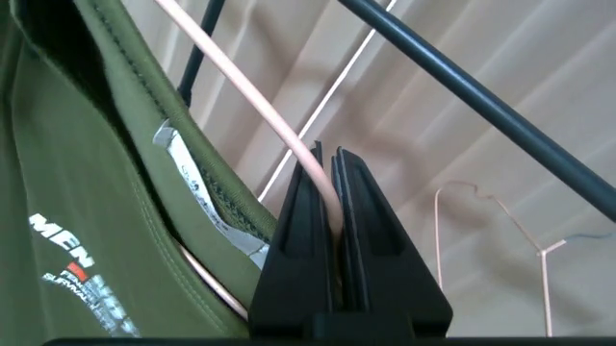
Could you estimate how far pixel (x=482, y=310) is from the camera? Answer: Approximately 0.592 m.
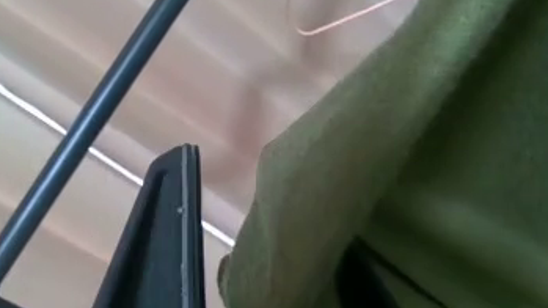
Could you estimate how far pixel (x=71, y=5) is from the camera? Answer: Approximately 0.554 m.
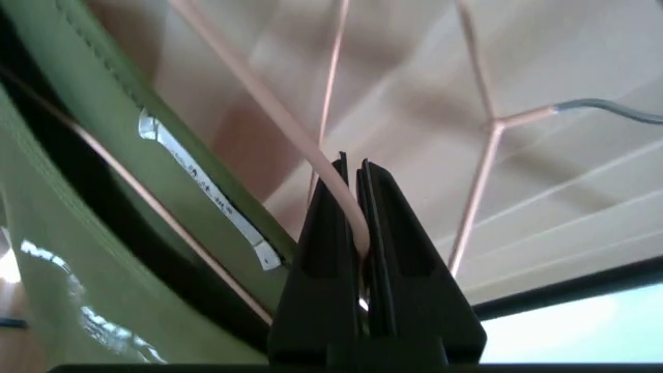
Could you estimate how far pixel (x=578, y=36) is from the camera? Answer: Approximately 0.319 m.
